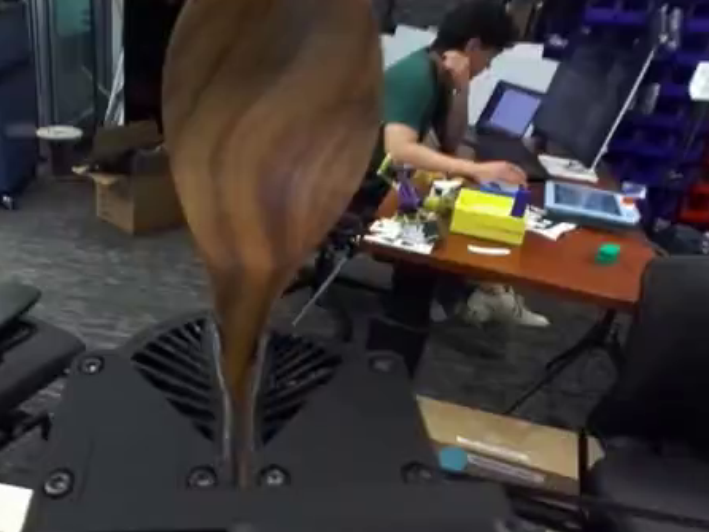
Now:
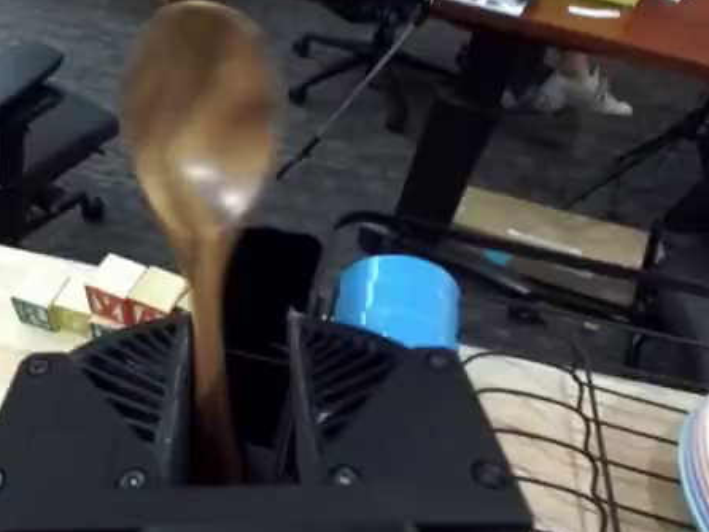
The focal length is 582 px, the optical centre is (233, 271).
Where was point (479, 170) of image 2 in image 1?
[423, 379]
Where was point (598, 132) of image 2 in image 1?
[525, 341]
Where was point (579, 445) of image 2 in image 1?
out of view
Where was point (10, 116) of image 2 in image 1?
out of view
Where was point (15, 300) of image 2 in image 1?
out of view
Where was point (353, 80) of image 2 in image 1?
[302, 299]
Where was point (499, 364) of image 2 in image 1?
out of view
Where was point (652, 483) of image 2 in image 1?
out of view
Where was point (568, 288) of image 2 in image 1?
[523, 494]
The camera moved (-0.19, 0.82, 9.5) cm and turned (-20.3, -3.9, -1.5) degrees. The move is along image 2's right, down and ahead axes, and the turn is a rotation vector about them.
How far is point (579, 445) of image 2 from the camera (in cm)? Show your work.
Match in image 1: out of view, so can't triangulate
Depth by eye ≈ 38.0 cm
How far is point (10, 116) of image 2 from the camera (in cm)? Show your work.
Match in image 1: out of view, so can't triangulate
Depth by eye ≈ 90.5 cm
